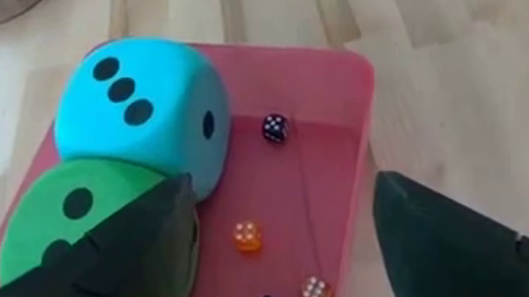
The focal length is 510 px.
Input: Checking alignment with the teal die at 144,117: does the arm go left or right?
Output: left
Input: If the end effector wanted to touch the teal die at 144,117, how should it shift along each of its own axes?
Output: left 6.1 cm, then down 4.6 cm, then forward 15.6 cm
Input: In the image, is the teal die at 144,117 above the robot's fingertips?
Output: yes
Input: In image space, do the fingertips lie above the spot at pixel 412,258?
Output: yes
